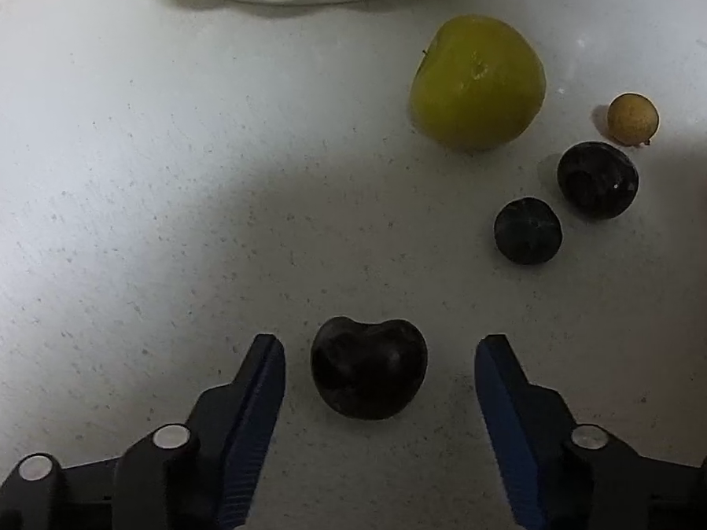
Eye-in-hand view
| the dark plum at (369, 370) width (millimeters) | 27 |
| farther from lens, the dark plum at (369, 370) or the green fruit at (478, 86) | green fruit |
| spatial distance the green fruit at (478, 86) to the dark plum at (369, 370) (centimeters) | 9.1 |
